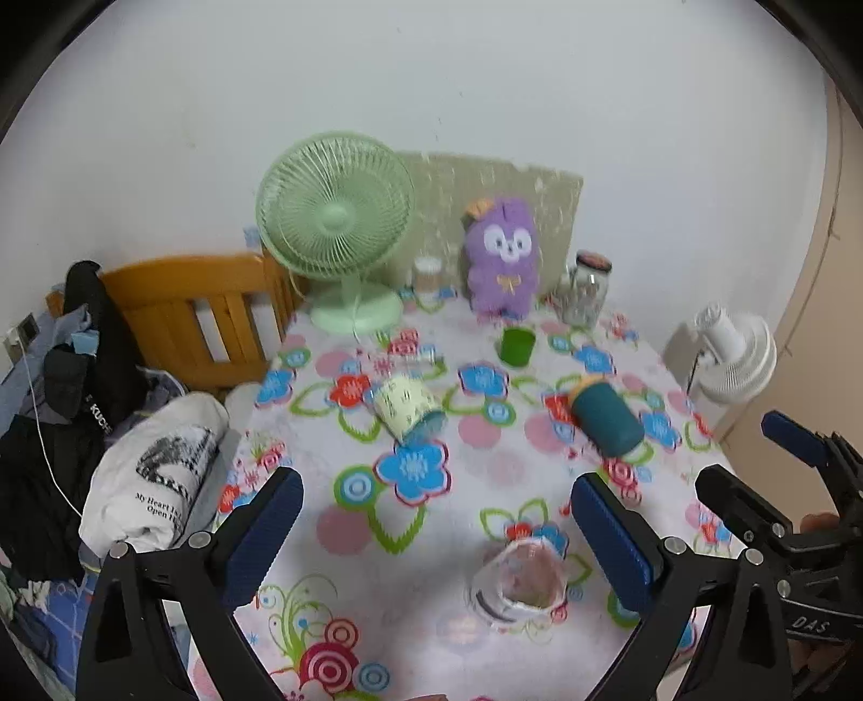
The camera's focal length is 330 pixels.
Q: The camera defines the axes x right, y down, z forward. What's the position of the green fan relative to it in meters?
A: [-0.125, -0.211, 0.365]
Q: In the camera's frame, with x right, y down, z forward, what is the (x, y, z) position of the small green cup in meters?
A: [0.122, -0.047, 0.477]
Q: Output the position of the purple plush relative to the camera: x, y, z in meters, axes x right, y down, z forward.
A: [0.122, -0.236, 0.555]
